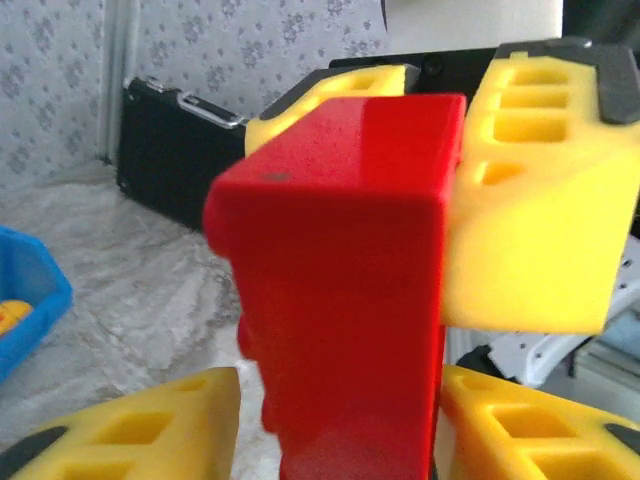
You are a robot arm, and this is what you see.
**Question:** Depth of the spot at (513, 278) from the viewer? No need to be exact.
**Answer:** 5 centimeters.

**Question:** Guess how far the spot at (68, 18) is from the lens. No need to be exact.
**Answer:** 62 centimeters.

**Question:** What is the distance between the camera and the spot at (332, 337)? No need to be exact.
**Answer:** 5 centimeters.

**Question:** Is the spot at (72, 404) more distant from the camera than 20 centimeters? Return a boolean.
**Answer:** True

